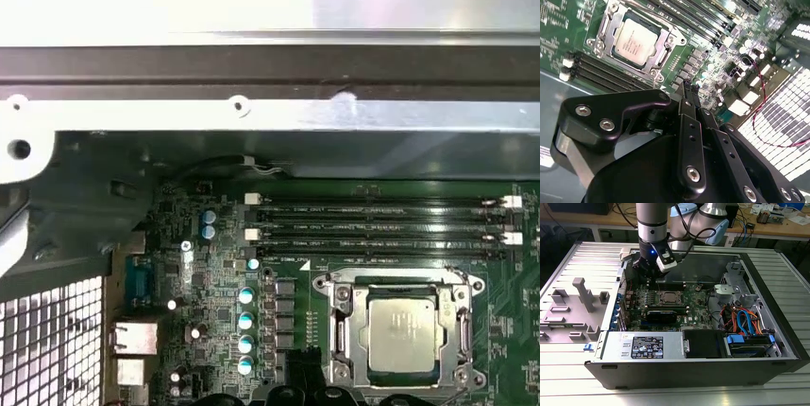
What's the camera's distance to the spot at pixel 454,258?
(1) 46 cm
(2) 22 cm
Answer: 2
Please tell me the depth of the spot at pixel 427,336 as seen from the camera.
(1) 21 cm
(2) 41 cm
Answer: 1
Has the silver cpu cover near 348,329 got more than 49 cm of space between it and the camera?
(1) Yes
(2) No
Answer: 2
How far back from the lens is the spot at pixel 389,185?
(1) 23 cm
(2) 11 cm
Answer: 1
I'm wondering how far the spot at pixel 454,258 is from the silver cpu cover near 348,329.
(1) 8 cm
(2) 16 cm
Answer: 1
What depth would a depth sensor at the camera report for the spot at pixel 23,329?
(1) 54 cm
(2) 27 cm
(3) 7 cm
(4) 13 cm
Answer: 4
From the camera, how far is the spot at pixel 87,164?
(1) 12 cm
(2) 6 cm
Answer: 1
